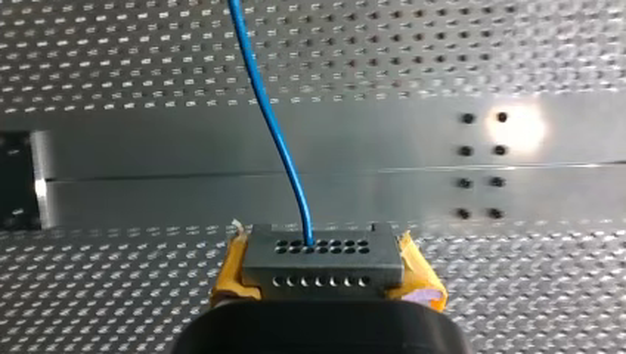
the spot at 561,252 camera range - 431 millimeters
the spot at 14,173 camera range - 440 millimeters
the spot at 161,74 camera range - 419 millimeters
